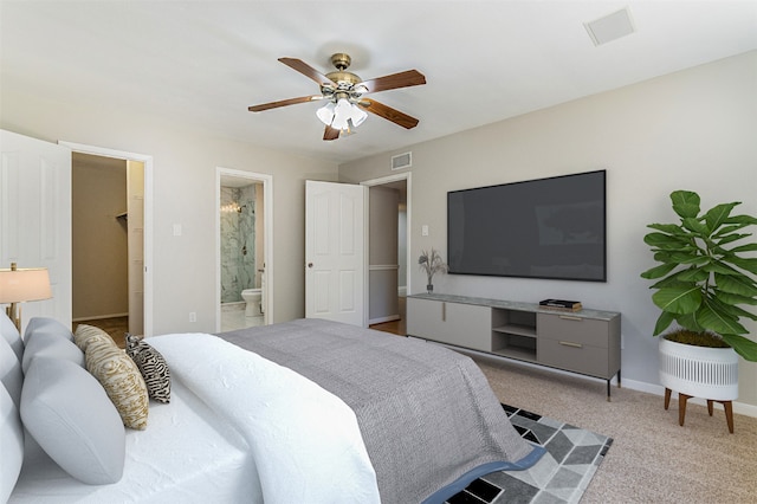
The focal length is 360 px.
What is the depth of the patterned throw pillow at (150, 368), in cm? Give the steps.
Edge pixels: (133, 335), (167, 403)
Actual size: about 30.8 cm
Size in the image = sqrt((167 - 133)^2 + (403 - 335)^2) = 76 px
Distance = focal length * actual size / size in the image = 360 * 30.8 / 76 = 145.9 cm
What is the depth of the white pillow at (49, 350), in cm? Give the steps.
Edge pixels: (22, 364), (83, 355)
Actual size: about 22.5 cm
Size in the image = sqrt((83 - 22)^2 + (364 - 355)^2) = 62 px
Distance = focal length * actual size / size in the image = 360 * 22.5 / 62 = 130.6 cm
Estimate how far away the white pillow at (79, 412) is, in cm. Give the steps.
Edge pixels: (28, 366), (121, 476)
Actual size: about 36.9 cm
Size in the image = sqrt((121 - 28)^2 + (476 - 366)^2) = 144 px
Distance = focal length * actual size / size in the image = 360 * 36.9 / 144 = 92.2 cm
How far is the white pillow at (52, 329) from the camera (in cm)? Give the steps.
Edge pixels: (23, 336), (71, 332)
Actual size: about 21.6 cm
Size in the image = sqrt((71 - 23)^2 + (336 - 332)^2) = 48 px
Distance = focal length * actual size / size in the image = 360 * 21.6 / 48 = 162.0 cm
